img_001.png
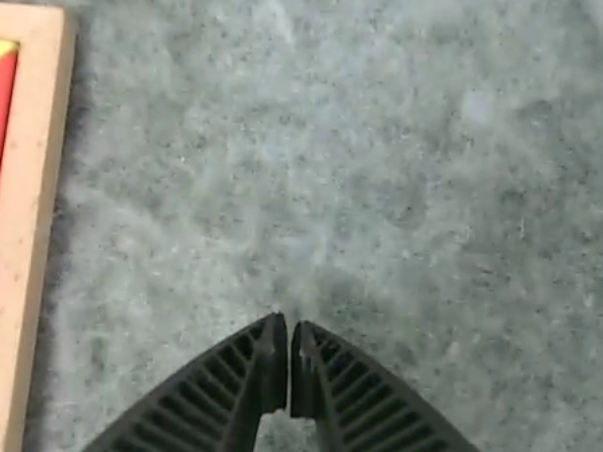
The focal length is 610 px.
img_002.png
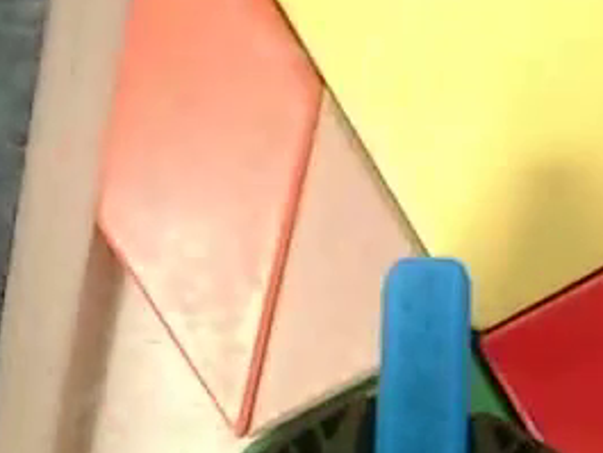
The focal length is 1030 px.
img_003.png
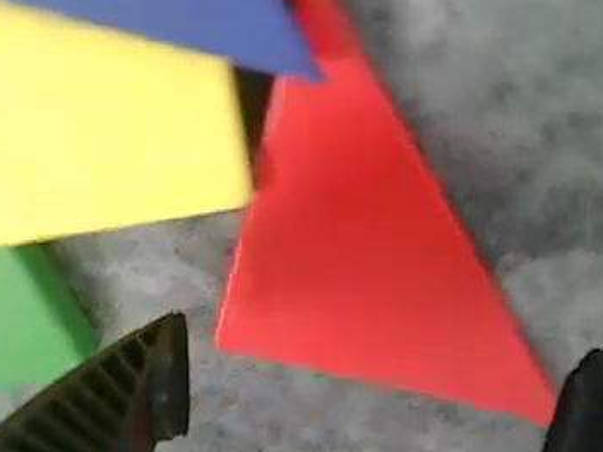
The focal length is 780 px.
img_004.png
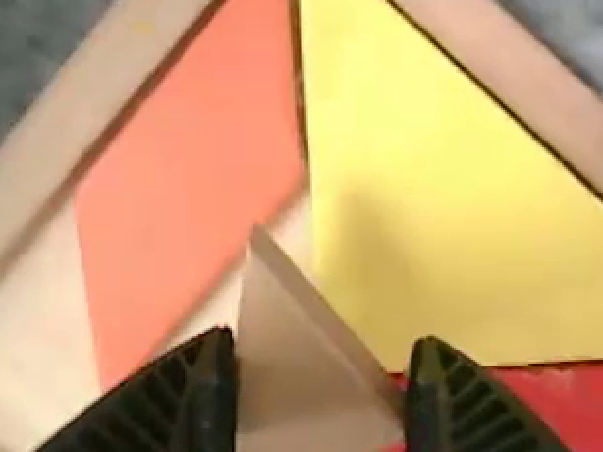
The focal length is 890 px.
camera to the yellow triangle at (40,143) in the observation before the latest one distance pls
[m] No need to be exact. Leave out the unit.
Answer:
0.12
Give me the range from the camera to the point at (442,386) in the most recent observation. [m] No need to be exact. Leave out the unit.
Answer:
0.11
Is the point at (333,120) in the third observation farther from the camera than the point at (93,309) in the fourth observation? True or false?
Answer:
false
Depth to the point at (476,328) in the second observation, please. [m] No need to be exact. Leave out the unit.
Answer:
0.13
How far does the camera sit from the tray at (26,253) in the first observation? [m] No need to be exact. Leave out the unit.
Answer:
0.14
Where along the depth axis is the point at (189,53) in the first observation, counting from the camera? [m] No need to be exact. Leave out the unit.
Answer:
0.16
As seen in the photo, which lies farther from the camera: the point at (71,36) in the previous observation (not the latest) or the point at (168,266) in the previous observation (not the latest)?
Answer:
point at (168,266) in the previous observation (not the latest)
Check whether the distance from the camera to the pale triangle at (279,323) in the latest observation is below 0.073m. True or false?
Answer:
false
